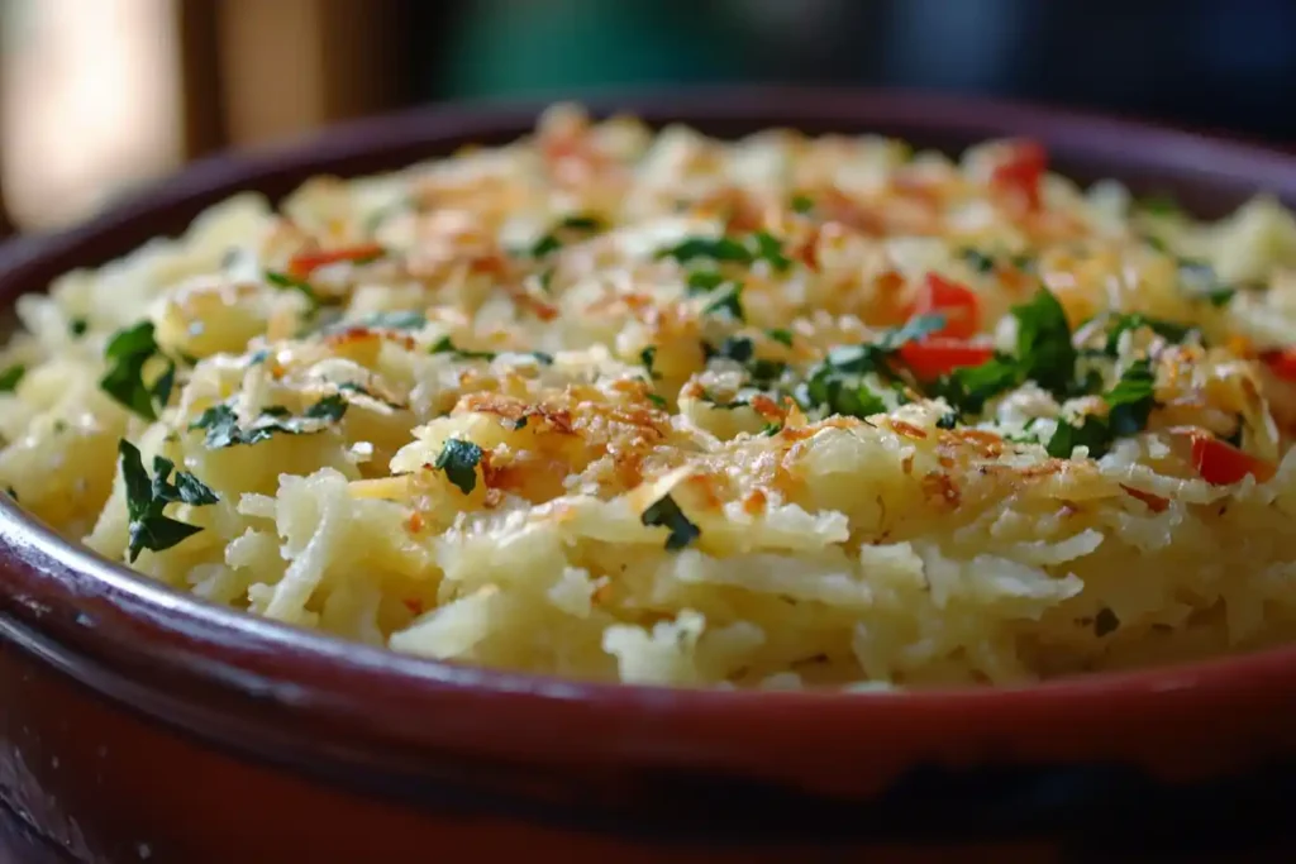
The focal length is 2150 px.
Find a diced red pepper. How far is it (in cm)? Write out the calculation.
Location: (332, 258)
Edges: (287, 267), (384, 249)
Apparent size = sqrt((384 - 287)^2 + (267 - 249)^2) = 99 px
True size: about 1.6 cm
Distance = focal length * true size / apparent size = 2150 * 1.6 / 99 = 34.7 cm
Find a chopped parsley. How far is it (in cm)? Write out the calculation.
Location: (266, 423)
Edges: (190, 428), (344, 413)
Apparent size = sqrt((344 - 190)^2 + (428 - 413)^2) = 155 px
True size: about 2.1 cm
Distance = focal length * true size / apparent size = 2150 * 2.1 / 155 = 29.1 cm
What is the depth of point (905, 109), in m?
0.456
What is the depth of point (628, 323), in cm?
31.5
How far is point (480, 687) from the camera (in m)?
0.228
